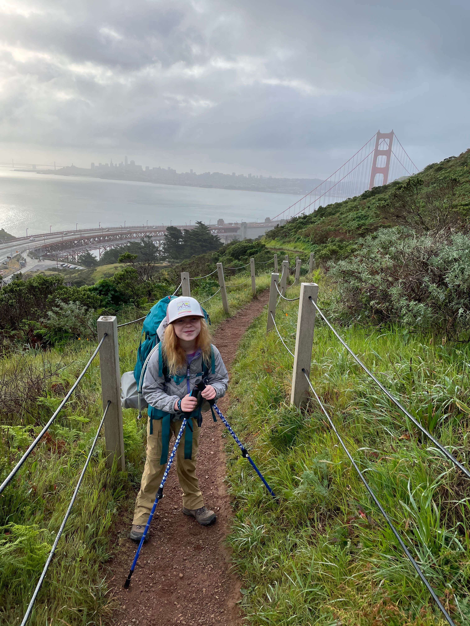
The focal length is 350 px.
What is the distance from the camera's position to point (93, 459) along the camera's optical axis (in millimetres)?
2783

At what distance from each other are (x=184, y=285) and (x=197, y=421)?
3.83 metres

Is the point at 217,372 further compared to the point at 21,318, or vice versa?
the point at 21,318

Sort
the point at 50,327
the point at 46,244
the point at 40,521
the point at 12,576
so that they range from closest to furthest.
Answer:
1. the point at 12,576
2. the point at 40,521
3. the point at 50,327
4. the point at 46,244

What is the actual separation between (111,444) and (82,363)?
2154 mm

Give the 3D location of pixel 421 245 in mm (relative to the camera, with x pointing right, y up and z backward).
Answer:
(2208, 794, -4113)

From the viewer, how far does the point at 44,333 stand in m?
6.40

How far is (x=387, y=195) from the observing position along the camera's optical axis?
1113 inches

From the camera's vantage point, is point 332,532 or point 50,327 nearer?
point 332,532

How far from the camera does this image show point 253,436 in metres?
3.43

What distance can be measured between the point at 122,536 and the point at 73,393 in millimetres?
1789

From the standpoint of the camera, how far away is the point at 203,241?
50438mm

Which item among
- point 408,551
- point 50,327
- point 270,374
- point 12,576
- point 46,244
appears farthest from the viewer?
point 46,244

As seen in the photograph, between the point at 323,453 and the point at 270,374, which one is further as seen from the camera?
the point at 270,374

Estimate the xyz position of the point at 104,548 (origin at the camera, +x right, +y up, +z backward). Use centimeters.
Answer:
(-86, -155, -228)

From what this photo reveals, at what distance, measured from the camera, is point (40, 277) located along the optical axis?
8703mm

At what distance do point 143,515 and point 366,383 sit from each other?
76.6 inches

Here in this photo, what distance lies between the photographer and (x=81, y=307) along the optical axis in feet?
23.6

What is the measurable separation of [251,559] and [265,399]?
1.55 m

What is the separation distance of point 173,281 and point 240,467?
9349mm

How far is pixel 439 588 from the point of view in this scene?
143cm

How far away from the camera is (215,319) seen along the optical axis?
7965 mm

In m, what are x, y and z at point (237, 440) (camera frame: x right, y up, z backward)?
(0.02, -0.93, -2.54)
